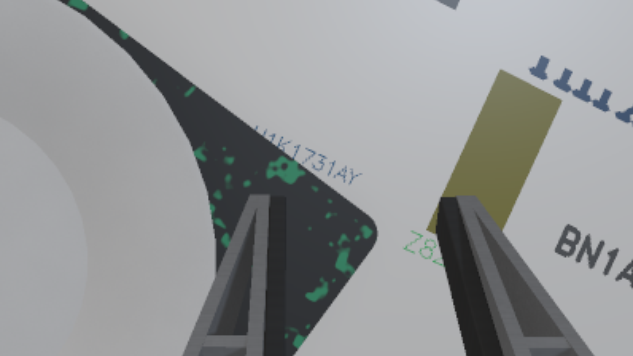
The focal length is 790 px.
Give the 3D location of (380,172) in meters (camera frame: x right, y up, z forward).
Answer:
(0.026, 0.002, 0.319)

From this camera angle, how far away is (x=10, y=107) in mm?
278

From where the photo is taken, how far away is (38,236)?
11.29 inches

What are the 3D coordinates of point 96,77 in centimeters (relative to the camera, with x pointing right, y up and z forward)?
(-7.7, 3.5, 27.3)

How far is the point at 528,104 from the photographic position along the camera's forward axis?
329 mm

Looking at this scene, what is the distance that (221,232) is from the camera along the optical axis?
1.002 ft

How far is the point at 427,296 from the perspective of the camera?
1.082 ft

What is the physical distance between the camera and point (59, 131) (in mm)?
281

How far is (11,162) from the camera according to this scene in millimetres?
282

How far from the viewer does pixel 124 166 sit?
0.283 metres

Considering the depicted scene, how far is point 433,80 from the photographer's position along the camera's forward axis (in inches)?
12.57
